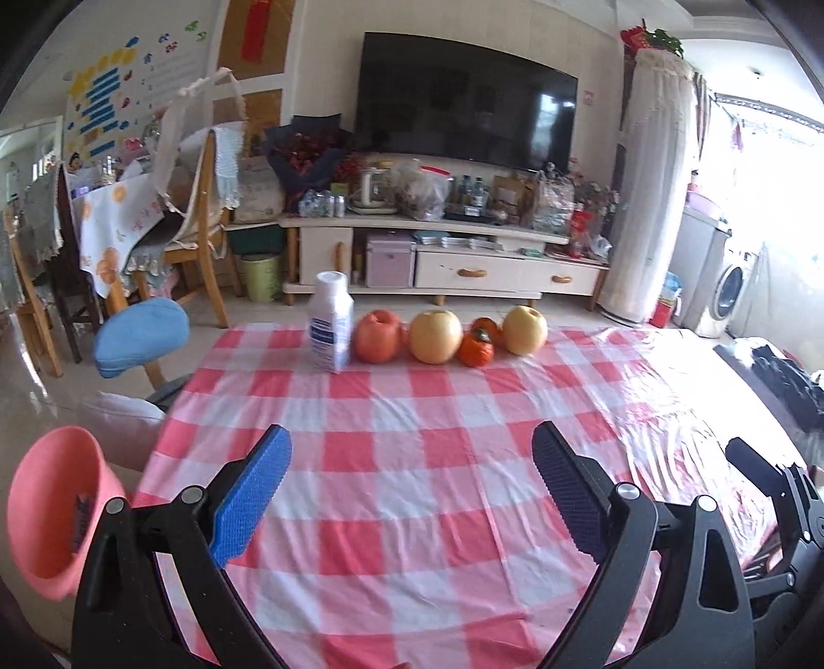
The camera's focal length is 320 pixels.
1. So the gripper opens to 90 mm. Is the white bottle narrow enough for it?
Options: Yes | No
Yes
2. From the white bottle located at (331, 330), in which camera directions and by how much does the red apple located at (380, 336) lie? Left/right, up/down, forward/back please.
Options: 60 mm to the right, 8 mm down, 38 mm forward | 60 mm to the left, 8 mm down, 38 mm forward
60 mm to the right, 8 mm down, 38 mm forward
